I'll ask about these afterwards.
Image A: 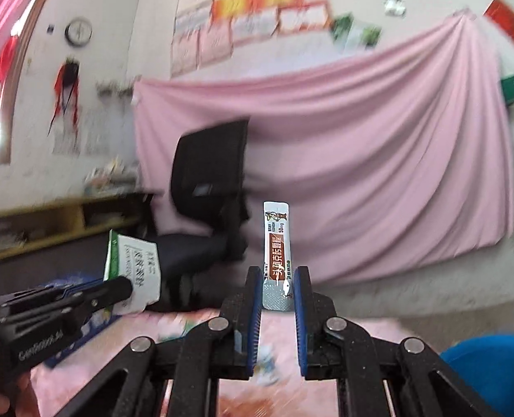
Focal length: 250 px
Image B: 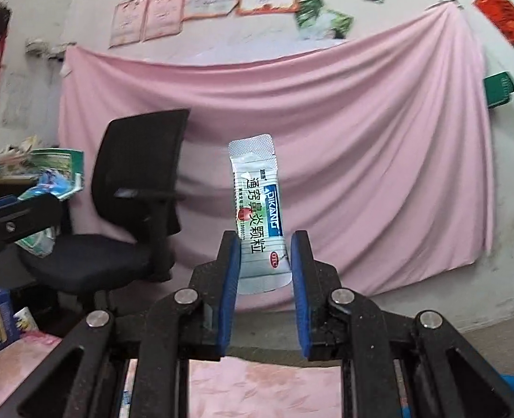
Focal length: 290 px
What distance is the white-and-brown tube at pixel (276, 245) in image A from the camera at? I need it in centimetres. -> 13.5 centimetres
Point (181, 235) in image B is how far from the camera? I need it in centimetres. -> 109.6 centimetres
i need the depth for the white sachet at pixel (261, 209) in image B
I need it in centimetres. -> 13.5 centimetres
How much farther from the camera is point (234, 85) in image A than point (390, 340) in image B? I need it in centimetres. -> 103.4 centimetres
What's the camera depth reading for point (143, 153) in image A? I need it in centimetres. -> 123.4 centimetres
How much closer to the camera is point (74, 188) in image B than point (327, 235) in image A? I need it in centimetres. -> 88.8 centimetres
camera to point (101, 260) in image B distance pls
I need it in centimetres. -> 71.7 centimetres
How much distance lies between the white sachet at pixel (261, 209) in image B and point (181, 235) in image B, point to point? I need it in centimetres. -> 101.0 centimetres
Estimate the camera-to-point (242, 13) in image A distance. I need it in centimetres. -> 110.9 centimetres
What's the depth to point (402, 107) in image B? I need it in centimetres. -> 96.3 centimetres
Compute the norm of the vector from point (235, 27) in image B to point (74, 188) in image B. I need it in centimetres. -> 118.1 centimetres
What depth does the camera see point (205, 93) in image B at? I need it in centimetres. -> 103.5 centimetres
